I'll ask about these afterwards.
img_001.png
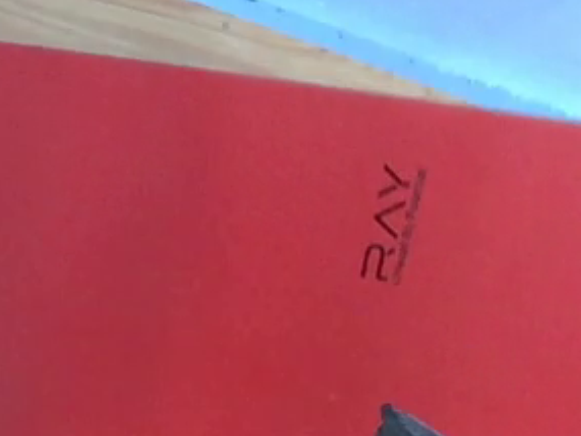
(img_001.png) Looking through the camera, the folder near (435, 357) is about 29.5 centimetres away.
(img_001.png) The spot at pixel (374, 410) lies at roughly 30.9 centimetres from the camera.
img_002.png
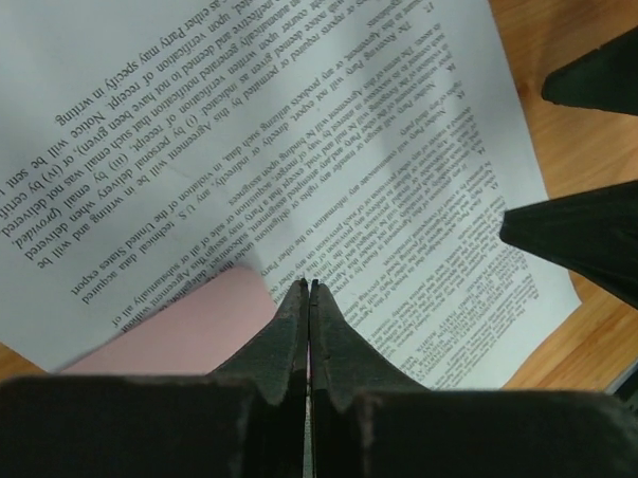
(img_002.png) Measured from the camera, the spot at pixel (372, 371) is 8.0 centimetres away.
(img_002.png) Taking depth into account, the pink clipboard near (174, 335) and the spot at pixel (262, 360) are 8.5 centimetres apart.
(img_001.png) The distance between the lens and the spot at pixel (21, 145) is 27.3 centimetres.
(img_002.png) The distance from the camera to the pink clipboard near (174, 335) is 15.8 centimetres.
